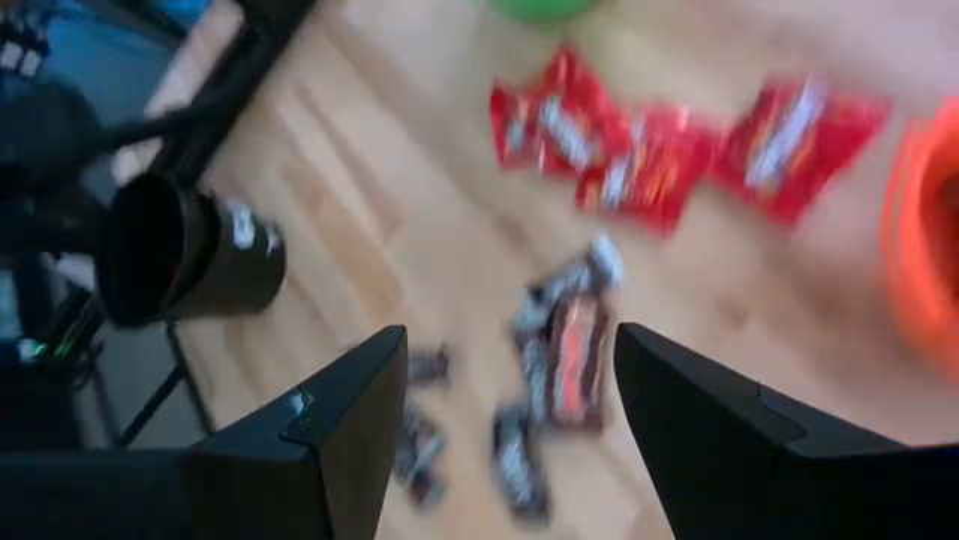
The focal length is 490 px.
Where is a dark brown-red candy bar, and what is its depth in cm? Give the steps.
Pixel: (580, 321)
Endpoints: (572, 430), (582, 294)
Span in pixels = √((582 - 572)² + (430 - 294)²) = 136 px
Physical span ≈ 8.8 cm
Distance from the camera = focal length · physical span / span in pixels = 490 · 8.8 / 136 = 31.7 cm
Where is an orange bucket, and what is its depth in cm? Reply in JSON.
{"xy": [920, 216], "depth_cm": 16.8}
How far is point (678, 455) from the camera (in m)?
0.080
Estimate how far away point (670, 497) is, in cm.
8.4
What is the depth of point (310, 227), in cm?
48.6
